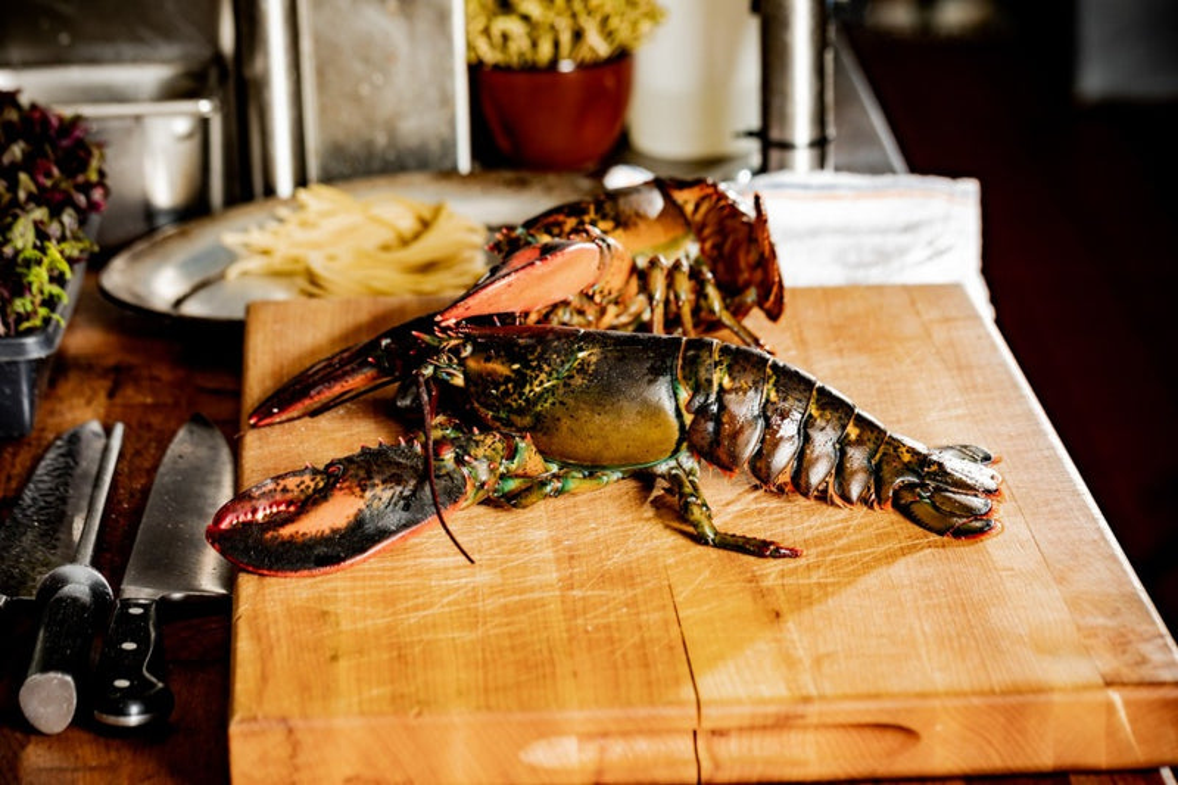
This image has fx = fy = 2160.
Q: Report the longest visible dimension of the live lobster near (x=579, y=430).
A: 0.4 m.
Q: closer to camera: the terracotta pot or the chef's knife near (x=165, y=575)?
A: The chef's knife.
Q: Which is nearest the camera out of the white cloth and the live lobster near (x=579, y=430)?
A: The live lobster.
